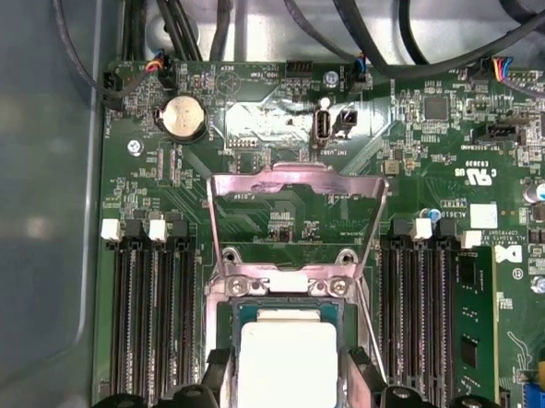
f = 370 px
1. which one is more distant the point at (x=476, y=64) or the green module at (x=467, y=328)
the point at (x=476, y=64)
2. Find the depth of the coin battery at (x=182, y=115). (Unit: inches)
roughly 6.8 inches
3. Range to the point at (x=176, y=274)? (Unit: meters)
roughly 0.169 meters
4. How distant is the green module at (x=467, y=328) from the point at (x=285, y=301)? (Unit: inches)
roughly 3.1 inches
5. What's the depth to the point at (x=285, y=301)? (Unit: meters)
roughly 0.166 meters
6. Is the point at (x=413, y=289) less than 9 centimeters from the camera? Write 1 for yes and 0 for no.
0
